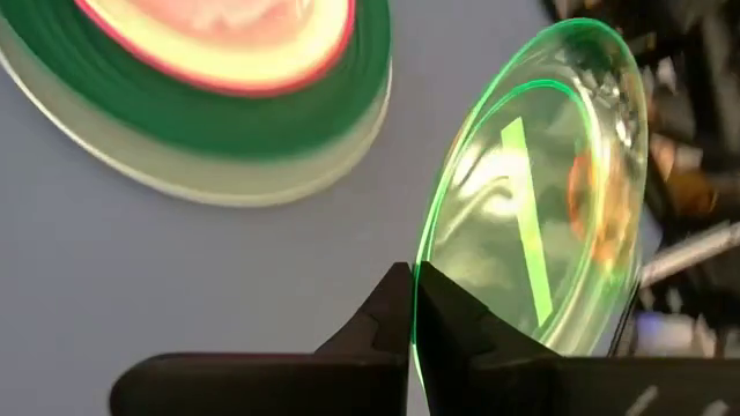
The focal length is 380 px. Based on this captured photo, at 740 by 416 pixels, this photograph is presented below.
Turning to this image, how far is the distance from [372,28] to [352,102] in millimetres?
67

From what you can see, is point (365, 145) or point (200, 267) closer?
point (200, 267)

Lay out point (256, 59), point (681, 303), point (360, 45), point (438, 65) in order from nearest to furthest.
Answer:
point (256, 59)
point (360, 45)
point (438, 65)
point (681, 303)

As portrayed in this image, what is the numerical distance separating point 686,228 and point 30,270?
809 mm

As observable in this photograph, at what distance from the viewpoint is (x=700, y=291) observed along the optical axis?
2.237ft

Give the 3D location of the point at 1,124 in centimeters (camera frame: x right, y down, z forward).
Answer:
(-20.6, -4.9, 20.6)

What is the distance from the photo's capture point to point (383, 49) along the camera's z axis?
1.010ft

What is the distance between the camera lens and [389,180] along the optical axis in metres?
0.345

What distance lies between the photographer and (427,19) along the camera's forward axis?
1.276 ft

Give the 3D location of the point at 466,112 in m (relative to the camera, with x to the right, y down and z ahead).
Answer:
(0.101, -0.108, 0.407)

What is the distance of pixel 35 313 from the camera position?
207mm

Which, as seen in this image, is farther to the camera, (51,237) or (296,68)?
(296,68)

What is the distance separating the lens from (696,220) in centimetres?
59.3

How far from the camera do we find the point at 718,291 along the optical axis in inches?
27.12

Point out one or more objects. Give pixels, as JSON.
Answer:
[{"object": "clear green round plate", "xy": [544, 198]}]

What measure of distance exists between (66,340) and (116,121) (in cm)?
13.0

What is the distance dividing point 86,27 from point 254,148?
11.3 cm

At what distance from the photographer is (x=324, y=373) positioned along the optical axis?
1.37 inches
